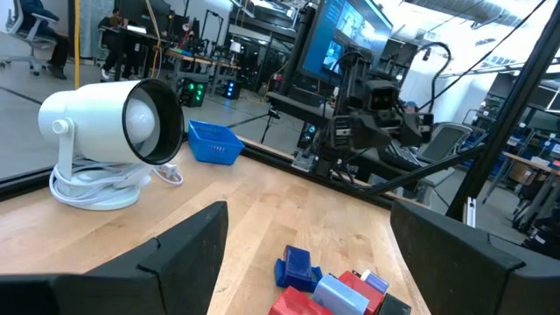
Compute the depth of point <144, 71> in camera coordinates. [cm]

362.3

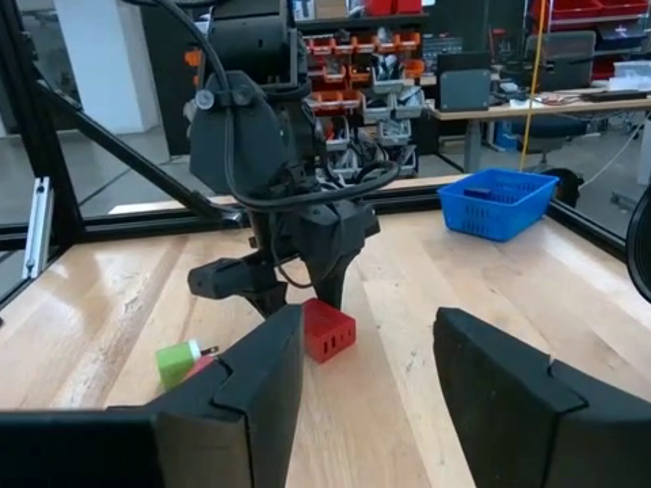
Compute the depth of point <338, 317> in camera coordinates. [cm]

39.0

